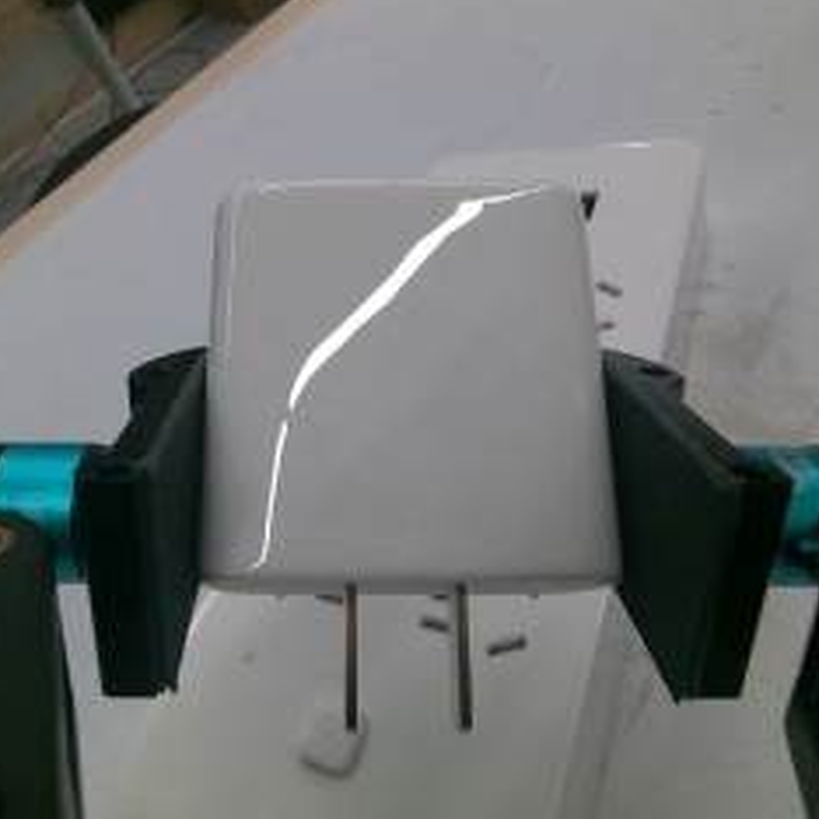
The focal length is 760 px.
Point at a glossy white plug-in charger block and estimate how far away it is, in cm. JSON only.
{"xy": [407, 477], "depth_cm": 7.2}
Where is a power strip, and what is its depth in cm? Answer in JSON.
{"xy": [239, 757], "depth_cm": 14.7}
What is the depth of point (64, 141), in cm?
226.1
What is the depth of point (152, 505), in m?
0.061
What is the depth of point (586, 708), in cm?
13.5
